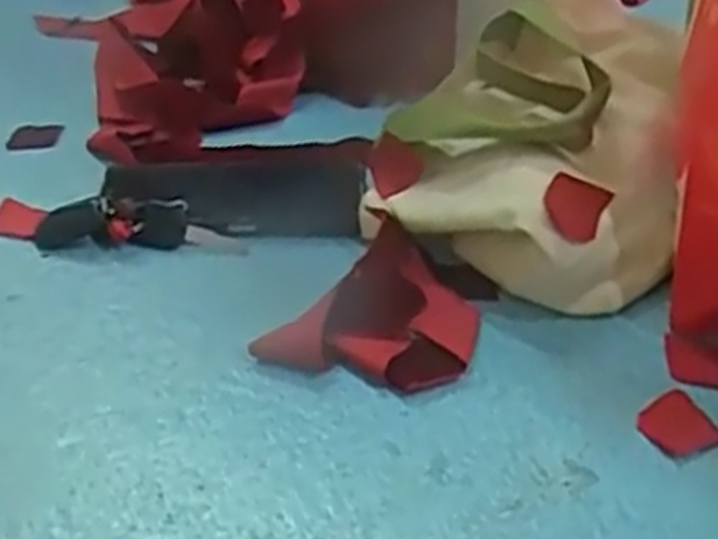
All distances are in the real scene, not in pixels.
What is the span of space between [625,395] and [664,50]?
23.6 cm

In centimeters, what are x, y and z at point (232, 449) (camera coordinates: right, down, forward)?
(-5.7, 8.2, 48.8)

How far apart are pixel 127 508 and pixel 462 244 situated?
24.3cm

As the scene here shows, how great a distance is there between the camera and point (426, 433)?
0.499 meters

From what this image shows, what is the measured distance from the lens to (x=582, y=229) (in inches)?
22.05

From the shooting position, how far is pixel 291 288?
1.925 ft

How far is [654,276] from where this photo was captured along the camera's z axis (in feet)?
1.924

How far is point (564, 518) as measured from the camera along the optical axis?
0.456 meters

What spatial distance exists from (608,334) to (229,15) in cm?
44.5

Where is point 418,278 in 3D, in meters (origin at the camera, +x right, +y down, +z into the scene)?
(0.032, 0.005, 0.590)

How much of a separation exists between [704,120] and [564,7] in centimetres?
16.6

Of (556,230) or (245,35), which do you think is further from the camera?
(245,35)

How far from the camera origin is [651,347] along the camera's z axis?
55.6 cm

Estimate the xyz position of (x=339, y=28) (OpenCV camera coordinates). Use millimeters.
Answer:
(-15, -180, 801)

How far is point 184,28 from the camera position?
0.868 meters

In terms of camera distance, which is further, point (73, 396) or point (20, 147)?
point (20, 147)

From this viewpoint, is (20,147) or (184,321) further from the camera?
(20,147)

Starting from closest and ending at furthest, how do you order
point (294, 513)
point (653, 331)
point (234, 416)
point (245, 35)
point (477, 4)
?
1. point (294, 513)
2. point (234, 416)
3. point (653, 331)
4. point (477, 4)
5. point (245, 35)

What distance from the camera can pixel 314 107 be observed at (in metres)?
0.786

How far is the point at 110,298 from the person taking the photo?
1.916 ft

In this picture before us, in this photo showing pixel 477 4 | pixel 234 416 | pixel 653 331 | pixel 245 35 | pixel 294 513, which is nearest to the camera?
pixel 294 513

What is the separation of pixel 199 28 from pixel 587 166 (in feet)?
1.319

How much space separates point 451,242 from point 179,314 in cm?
15.7
